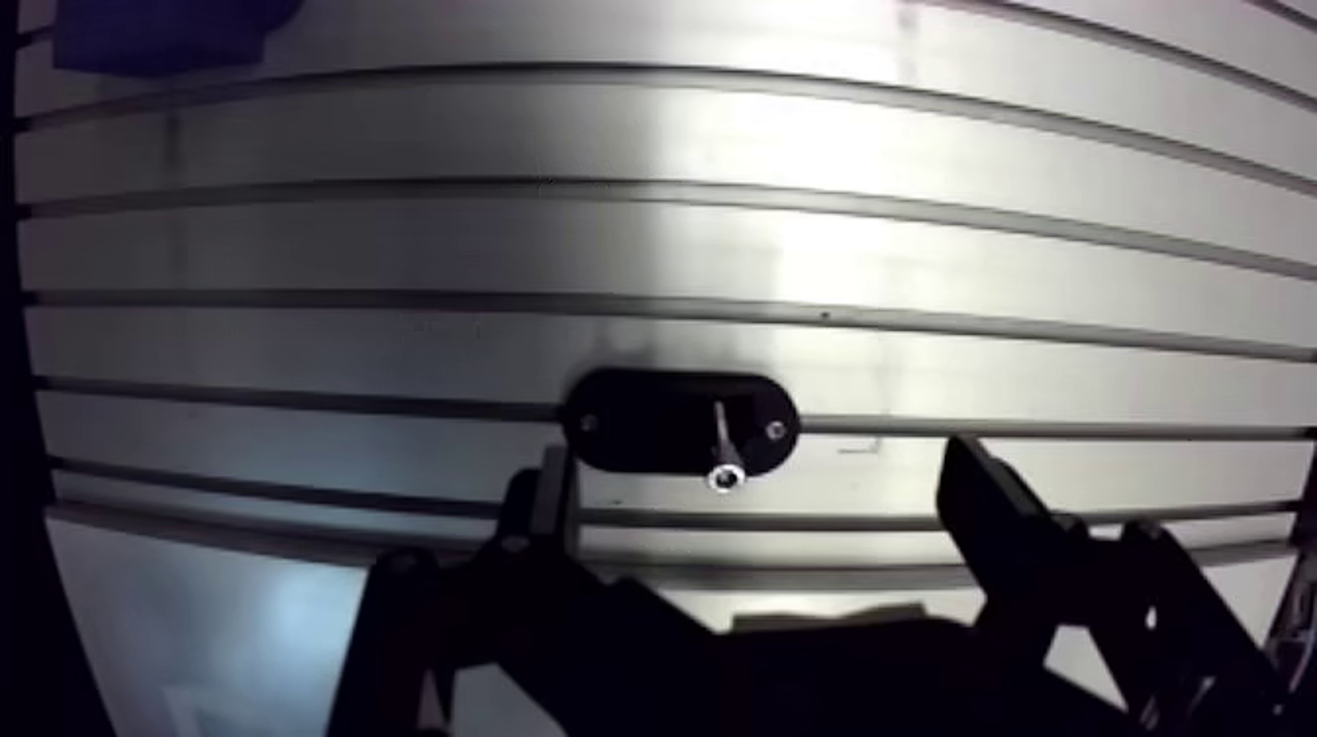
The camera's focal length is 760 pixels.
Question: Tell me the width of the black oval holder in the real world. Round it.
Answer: 5 cm

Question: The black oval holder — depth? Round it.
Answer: 32 cm

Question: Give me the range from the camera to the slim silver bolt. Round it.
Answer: 29 cm

